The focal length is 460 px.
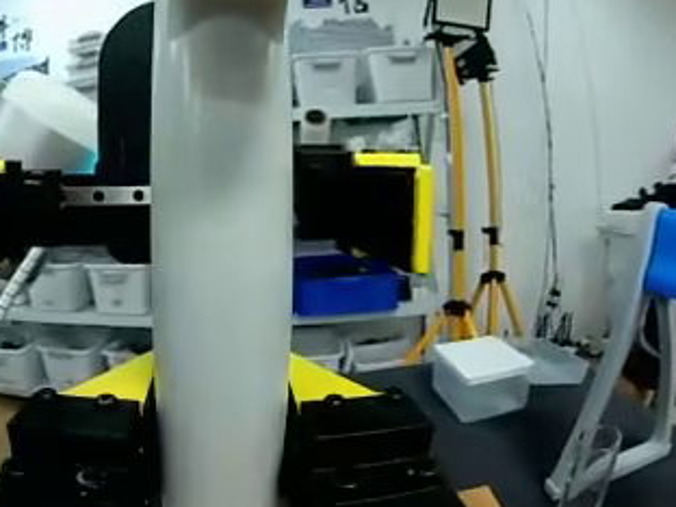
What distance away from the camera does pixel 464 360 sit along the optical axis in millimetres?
593

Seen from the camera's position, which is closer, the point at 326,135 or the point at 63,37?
the point at 326,135

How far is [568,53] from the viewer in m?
2.43

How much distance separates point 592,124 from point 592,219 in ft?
1.90

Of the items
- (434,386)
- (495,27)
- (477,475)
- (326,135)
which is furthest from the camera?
(495,27)

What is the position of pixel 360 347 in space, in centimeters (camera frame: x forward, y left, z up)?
(213.1, -11.8, -44.2)

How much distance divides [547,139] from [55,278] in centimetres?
271.8

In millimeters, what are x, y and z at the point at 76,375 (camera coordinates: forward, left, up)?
(1844, 1180, -620)

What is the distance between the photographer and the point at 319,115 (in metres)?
1.64

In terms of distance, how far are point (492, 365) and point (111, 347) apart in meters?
1.93

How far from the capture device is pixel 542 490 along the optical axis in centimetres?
38.5

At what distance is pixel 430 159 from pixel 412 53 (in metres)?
0.60

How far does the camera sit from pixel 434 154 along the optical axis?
2192 millimetres

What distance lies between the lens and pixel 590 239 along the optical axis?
8.504ft

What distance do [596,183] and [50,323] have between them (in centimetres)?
330.5

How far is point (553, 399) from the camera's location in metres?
0.56

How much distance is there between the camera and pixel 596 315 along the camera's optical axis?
266.2 centimetres

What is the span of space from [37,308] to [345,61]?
180.0 cm

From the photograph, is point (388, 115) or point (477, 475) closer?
point (477, 475)

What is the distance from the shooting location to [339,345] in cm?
210.5

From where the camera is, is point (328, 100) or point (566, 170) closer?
point (328, 100)

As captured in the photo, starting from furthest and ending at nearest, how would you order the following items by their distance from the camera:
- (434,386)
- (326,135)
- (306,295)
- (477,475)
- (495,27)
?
1. (495,27)
2. (306,295)
3. (326,135)
4. (434,386)
5. (477,475)

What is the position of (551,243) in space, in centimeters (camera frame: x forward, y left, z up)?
(254.2, -129.6, 1.6)
